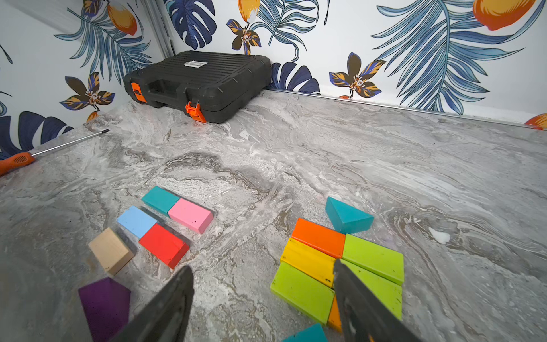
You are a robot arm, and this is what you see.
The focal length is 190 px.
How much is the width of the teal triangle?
3.4 cm.

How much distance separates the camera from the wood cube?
25.0 cm.

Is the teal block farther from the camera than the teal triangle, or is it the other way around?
The teal block.

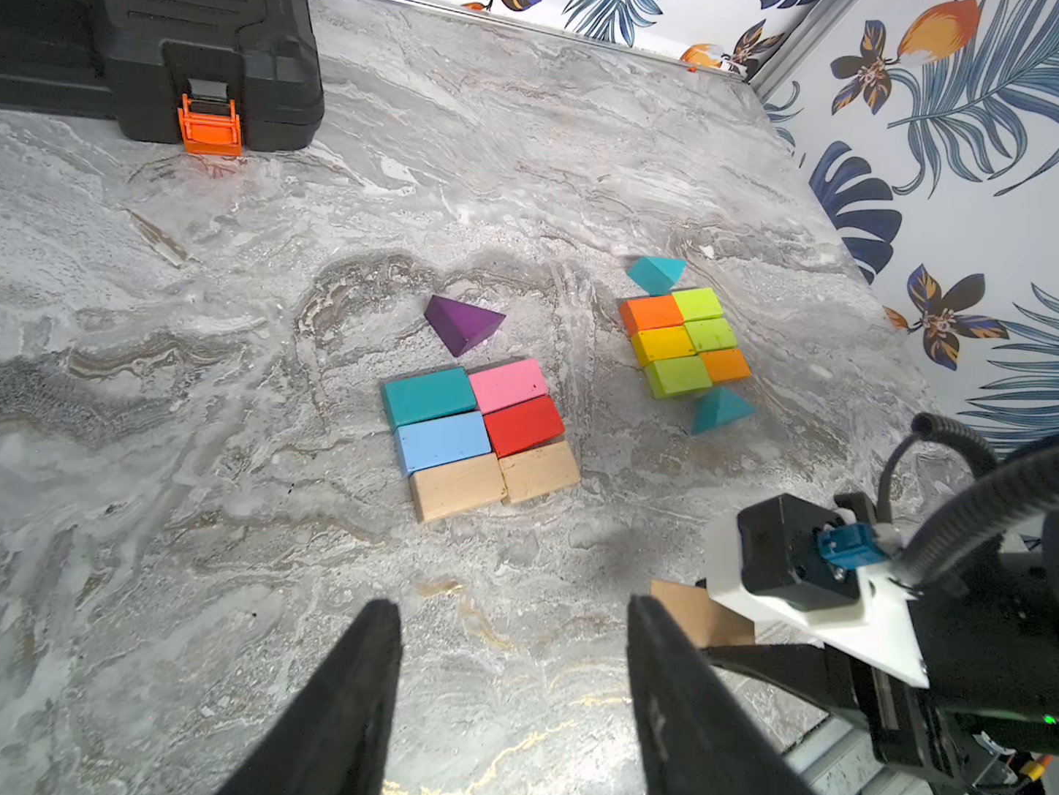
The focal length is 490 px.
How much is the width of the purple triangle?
5.0 cm.

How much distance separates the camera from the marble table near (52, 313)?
28.3 cm.

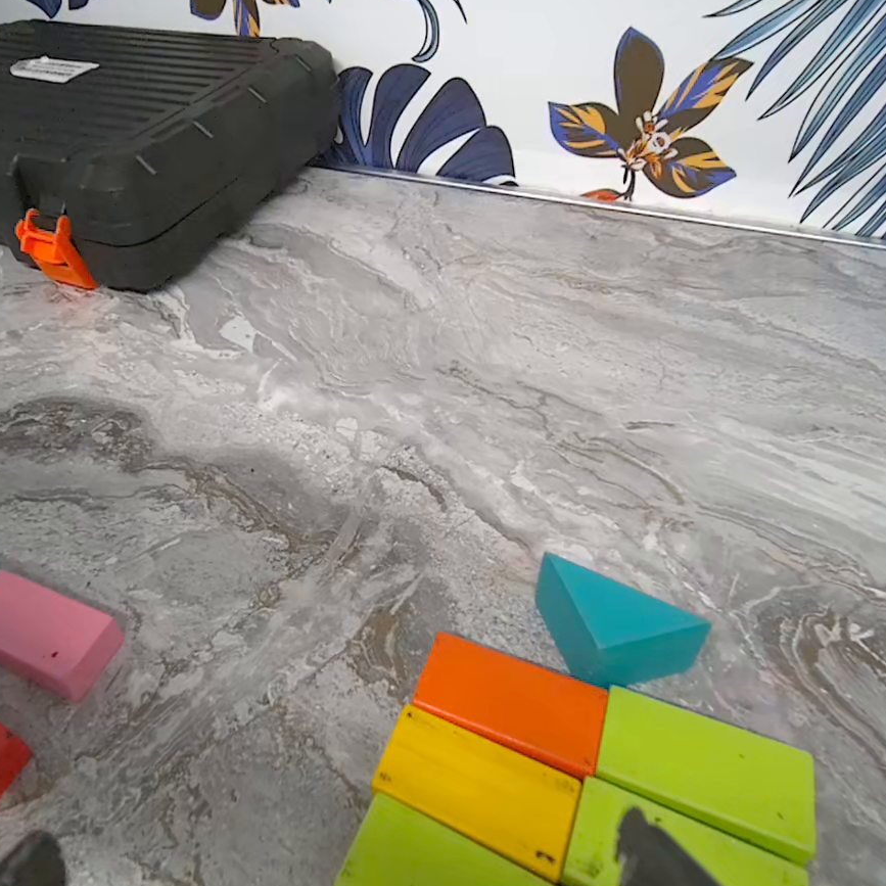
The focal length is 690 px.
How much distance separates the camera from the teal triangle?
23.2 cm.

